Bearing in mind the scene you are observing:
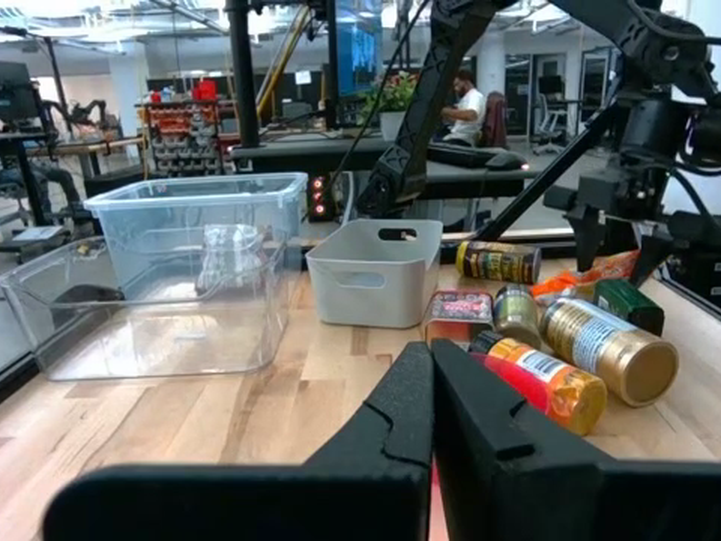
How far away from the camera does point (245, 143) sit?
1251 mm

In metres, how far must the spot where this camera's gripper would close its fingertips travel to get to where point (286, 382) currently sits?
0.366

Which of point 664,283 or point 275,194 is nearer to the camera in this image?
point 275,194

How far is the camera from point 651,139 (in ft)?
1.584

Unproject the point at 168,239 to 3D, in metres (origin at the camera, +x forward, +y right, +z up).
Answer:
(0.607, -0.234, 0.038)

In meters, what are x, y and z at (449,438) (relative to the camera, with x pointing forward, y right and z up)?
(0.079, 0.015, -0.027)

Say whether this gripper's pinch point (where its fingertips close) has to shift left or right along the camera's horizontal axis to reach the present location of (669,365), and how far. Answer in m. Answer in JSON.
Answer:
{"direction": "right", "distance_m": 0.230}

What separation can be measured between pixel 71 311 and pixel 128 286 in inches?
7.11

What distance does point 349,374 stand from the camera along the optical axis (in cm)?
46.2

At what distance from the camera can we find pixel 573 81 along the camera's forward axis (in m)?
4.123

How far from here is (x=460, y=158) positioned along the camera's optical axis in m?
1.296

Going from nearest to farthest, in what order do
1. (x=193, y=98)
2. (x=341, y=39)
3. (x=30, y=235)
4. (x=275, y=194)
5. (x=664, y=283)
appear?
(x=275, y=194) → (x=664, y=283) → (x=341, y=39) → (x=30, y=235) → (x=193, y=98)

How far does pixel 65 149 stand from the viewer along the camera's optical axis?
12.936 feet

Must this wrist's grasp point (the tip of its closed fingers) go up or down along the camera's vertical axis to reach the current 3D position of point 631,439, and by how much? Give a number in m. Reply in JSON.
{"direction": "down", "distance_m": 0.104}

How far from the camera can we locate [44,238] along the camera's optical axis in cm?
398.8

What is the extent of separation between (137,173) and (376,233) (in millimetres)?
4494

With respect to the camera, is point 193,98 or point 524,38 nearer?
point 524,38

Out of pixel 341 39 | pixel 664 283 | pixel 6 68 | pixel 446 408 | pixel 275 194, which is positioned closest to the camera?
pixel 446 408

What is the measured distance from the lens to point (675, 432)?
1.144 ft

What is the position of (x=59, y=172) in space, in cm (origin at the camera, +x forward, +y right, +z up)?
(398.6, -240.9, 78.8)

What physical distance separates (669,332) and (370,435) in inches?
21.25

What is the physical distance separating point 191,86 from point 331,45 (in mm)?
3876

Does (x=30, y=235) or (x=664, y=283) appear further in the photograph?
(x=30, y=235)

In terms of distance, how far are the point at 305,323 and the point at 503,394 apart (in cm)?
51.0

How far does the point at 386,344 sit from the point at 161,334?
22.2 centimetres

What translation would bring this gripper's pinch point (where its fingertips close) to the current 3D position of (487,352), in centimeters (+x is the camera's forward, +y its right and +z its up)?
(30.1, 9.4, -5.0)

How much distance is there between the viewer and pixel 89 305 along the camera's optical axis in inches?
17.79
